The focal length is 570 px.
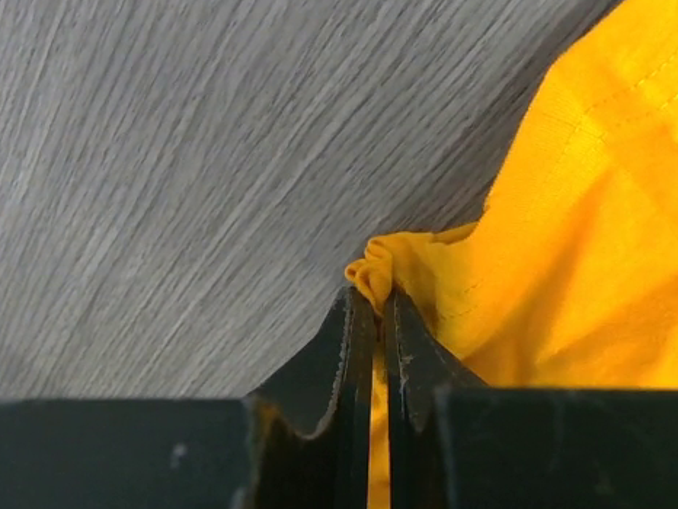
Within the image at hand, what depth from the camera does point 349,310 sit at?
4.90 inches

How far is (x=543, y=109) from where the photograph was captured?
0.385ft

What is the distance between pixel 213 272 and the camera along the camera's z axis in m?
0.17

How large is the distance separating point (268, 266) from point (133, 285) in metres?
0.05

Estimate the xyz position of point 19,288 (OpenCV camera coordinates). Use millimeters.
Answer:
(-106, 11, 200)

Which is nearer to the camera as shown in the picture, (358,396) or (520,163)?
(358,396)

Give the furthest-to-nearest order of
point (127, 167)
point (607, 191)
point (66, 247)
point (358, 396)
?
point (66, 247)
point (127, 167)
point (607, 191)
point (358, 396)

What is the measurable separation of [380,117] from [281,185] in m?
0.03

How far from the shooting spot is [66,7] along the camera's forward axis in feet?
0.48

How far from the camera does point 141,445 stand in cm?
3.4

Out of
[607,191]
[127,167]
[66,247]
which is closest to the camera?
[607,191]

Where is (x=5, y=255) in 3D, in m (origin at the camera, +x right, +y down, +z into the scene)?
(-0.108, 0.000, 0.195)

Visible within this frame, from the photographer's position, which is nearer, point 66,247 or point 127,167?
point 127,167

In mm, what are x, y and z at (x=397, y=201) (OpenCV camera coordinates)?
(15, -13, 141)

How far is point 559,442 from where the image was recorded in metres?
0.03

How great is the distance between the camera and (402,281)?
5.75 inches

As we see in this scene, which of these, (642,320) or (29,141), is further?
(29,141)

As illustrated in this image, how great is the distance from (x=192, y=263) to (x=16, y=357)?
0.304ft

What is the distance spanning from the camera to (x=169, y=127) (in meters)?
0.15

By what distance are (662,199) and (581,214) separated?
1.7 centimetres

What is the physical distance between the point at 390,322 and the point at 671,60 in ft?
0.25

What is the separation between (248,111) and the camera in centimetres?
14.4

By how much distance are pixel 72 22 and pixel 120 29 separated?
14 mm
